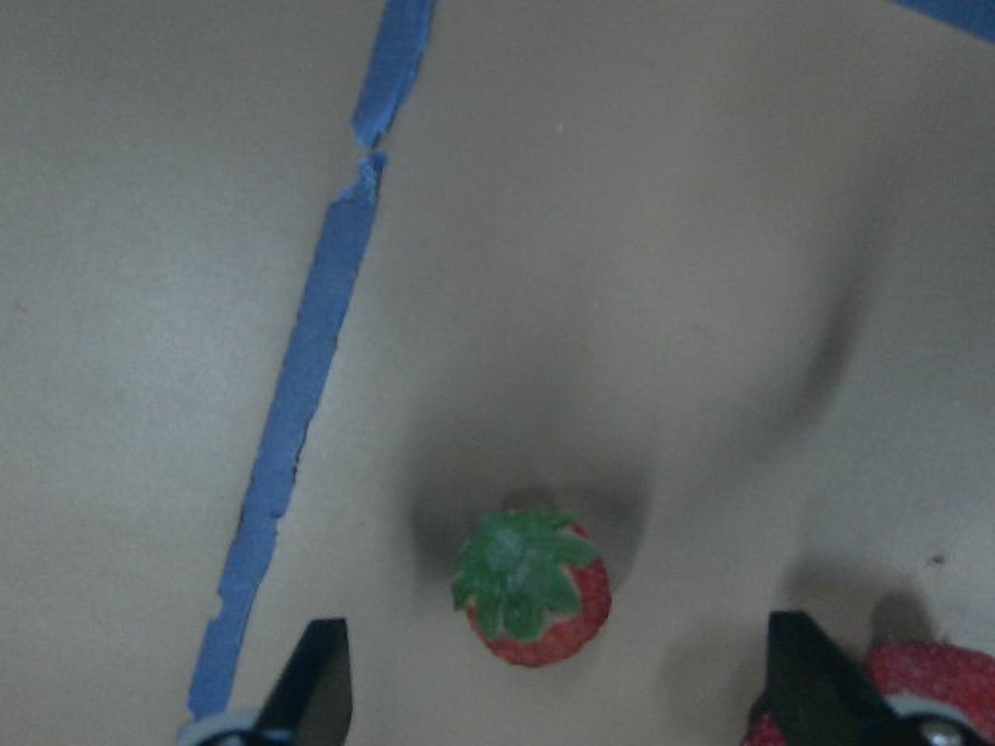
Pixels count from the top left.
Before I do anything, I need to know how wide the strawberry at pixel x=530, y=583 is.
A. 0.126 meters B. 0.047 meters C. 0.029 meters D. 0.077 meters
C. 0.029 meters
